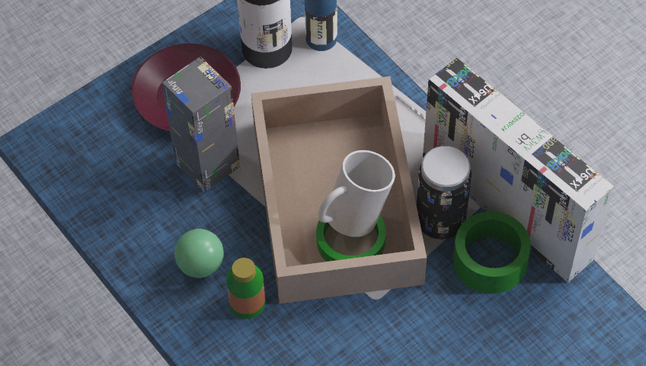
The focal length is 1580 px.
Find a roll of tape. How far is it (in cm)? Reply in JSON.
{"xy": [494, 229], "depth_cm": 218.1}
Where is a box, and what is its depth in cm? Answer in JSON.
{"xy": [519, 168], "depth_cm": 206.5}
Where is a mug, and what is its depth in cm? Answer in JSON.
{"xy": [358, 194], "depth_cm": 208.9}
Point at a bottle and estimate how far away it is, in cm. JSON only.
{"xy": [245, 289], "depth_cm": 207.4}
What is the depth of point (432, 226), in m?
2.169
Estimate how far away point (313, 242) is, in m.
2.195
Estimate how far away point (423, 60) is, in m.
3.332
